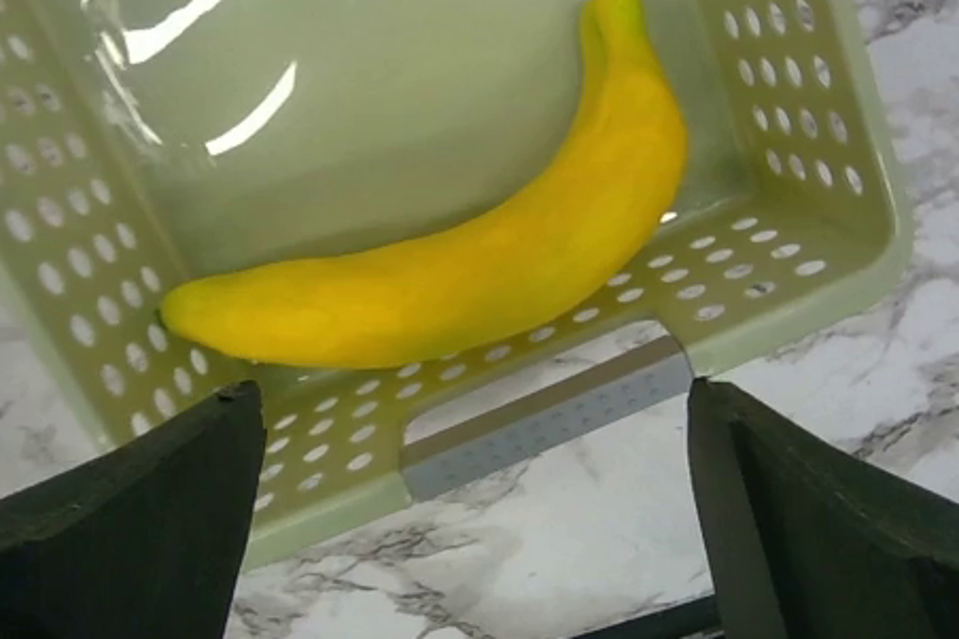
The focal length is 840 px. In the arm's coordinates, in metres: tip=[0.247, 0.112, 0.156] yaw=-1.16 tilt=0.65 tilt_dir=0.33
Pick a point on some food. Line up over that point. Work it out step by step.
Food: pixel (478, 281)
Spot straight below the gripper: (474, 314)
Error right in the image ≈ 0.001 m
Error up in the image ≈ 0.009 m
Image right, in the arm's axes = (cos(yaw), sin(yaw)) = (cos(-1.16), sin(-1.16)) = (0.399, -0.917)
Image up, in the arm's axes = (-sin(yaw), cos(yaw)) = (0.917, 0.399)
Move = error right × image right + error up × image up = 0.001 × (0.399, -0.917) + 0.009 × (0.917, 0.399) = (0.009, 0.003) m
New position = tip + move = (0.247, 0.112) + (0.009, 0.003) = (0.256, 0.115) m
Distance to move = √(0.009² + 0.003²) = 0.009 m
Lined up already (within 0.02 m)? 0.009 < 0.02, so yes
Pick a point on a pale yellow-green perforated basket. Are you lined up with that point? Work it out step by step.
Pale yellow-green perforated basket: pixel (181, 30)
Spot straight below the gripper: (474, 314)
Error right in the image ≈ -0.088 m
Error up in the image ≈ 0.078 m
Image right, in the arm's axes = (cos(yaw), sin(yaw)) = (cos(-1.16), sin(-1.16)) = (0.399, -0.917)
Image up, in the arm's axes = (-sin(yaw), cos(yaw)) = (0.917, 0.399)
Move = error right × image right + error up × image up = -0.088 × (0.399, -0.917) + 0.078 × (0.917, 0.399) = (0.036, 0.112) m
New position = tip + move = (0.247, 0.112) + (0.036, 0.112) = (0.283, 0.224) m
Distance to move = √(0.036² + 0.112²) = 0.118 m
Lined up (within 0.02 m)? 0.118 ≥ 0.02, so no
